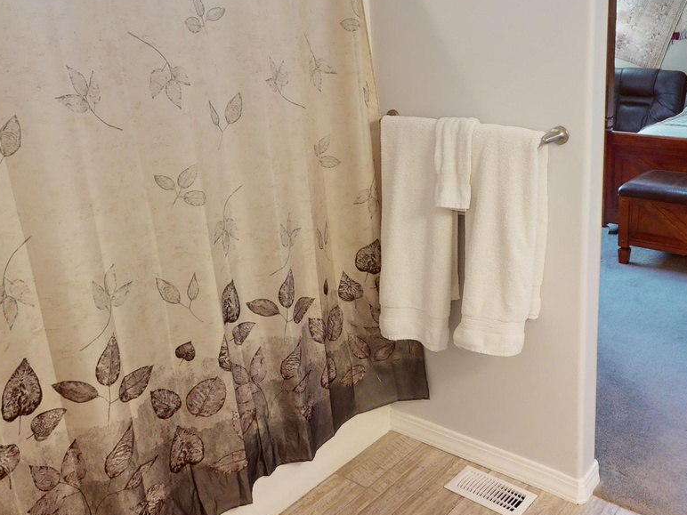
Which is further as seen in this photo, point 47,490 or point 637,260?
point 637,260

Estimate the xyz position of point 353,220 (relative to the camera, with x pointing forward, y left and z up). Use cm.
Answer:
(208, -5, 11)

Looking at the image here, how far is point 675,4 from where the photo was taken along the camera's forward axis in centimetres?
479

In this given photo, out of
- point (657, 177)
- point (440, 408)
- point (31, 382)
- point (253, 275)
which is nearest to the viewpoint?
point (31, 382)

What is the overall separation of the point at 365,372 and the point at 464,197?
70cm

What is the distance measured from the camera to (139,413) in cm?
173

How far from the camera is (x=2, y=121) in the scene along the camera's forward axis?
4.65 feet

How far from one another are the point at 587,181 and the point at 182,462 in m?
1.19

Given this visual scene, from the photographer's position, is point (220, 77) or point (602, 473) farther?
point (602, 473)

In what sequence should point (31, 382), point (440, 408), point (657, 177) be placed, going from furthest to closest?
point (657, 177), point (440, 408), point (31, 382)

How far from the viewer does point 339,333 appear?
84.4 inches

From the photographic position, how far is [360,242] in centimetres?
211

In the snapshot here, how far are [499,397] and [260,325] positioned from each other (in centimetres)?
75

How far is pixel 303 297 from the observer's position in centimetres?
200

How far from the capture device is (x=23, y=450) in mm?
1576

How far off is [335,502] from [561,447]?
68 cm

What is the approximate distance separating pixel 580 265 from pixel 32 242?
122 centimetres

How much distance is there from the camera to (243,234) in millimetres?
1834

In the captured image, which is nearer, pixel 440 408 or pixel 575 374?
pixel 575 374

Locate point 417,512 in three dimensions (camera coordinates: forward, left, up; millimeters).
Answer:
(2100, -238, -725)

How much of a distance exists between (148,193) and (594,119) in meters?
1.05

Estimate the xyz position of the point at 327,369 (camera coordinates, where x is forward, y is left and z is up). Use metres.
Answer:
(2.13, 0.02, -0.31)

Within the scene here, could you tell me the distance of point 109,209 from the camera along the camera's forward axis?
1587mm
